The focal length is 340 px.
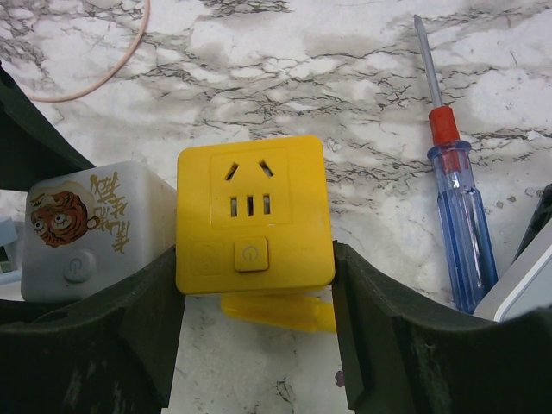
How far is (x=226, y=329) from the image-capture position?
203mm

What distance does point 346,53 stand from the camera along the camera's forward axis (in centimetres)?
24.1

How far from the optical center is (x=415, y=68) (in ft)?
0.755

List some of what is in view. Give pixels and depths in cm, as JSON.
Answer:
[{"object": "red-and-blue-handled screwdriver", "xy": [461, 233], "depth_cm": 18.2}, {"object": "yellow cube-shaped plastic socket block", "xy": [250, 207], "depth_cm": 13.1}]

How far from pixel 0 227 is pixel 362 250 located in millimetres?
232

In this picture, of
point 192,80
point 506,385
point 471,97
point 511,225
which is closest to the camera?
point 506,385

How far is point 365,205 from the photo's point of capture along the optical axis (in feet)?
0.691

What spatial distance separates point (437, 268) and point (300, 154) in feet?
0.390

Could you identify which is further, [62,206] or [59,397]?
[62,206]

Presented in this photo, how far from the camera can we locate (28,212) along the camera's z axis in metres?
0.143

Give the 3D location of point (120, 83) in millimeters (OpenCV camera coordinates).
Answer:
(-123, -98, 261)

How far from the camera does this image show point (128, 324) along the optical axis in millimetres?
84

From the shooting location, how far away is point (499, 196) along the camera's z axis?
20.1 cm

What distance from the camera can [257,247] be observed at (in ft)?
0.399

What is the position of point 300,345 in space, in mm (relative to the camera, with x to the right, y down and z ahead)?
(13, 79, 195)

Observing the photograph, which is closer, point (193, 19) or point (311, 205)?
point (311, 205)

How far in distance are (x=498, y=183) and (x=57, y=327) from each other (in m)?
0.228

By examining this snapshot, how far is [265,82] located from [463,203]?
0.505 ft
